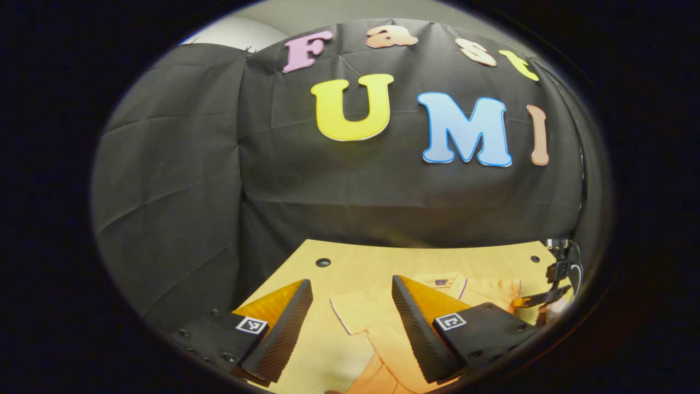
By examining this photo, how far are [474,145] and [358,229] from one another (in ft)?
2.020

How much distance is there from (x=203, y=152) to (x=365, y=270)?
3.195 feet

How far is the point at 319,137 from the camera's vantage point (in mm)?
712

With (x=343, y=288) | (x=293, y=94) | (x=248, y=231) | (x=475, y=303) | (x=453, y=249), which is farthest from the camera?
(x=248, y=231)

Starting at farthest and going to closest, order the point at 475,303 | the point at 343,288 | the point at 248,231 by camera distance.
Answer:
the point at 248,231 → the point at 343,288 → the point at 475,303

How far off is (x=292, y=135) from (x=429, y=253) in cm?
83.0

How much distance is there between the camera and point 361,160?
0.677m

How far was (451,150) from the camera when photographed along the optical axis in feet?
1.837

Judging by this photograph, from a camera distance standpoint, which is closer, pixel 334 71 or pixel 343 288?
pixel 343 288

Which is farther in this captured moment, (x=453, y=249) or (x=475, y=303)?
(x=453, y=249)

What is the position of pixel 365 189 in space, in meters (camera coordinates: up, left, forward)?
(0.047, -0.065, 0.681)

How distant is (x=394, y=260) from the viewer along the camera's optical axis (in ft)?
1.921

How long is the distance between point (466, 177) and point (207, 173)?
117.7 centimetres

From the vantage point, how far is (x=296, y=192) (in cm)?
78.3

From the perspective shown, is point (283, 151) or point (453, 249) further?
point (283, 151)

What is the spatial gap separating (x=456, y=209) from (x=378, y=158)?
0.383 m

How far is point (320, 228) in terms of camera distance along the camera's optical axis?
0.771 meters

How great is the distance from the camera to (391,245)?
0.687 m

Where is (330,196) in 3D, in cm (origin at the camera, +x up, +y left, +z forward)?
(1.7, 7.7, 73.0)

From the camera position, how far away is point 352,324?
1.066 feet

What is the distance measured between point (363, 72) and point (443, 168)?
0.636m

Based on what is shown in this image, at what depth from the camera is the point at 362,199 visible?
68.7 cm

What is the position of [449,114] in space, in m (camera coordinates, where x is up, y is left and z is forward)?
(0.384, -0.397, 0.530)
